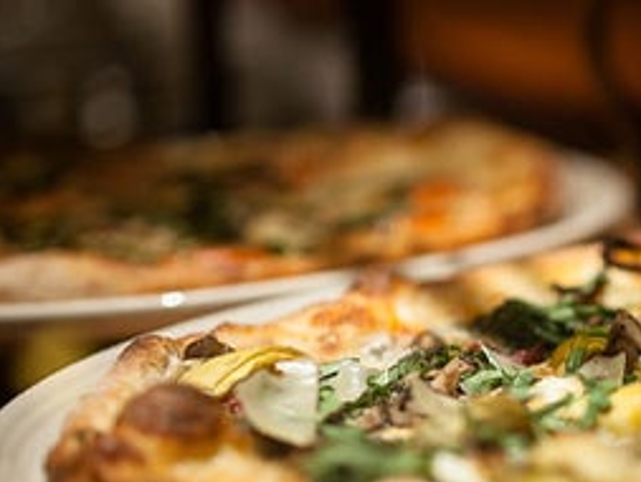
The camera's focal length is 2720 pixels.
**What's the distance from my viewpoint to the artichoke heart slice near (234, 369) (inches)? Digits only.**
28.4

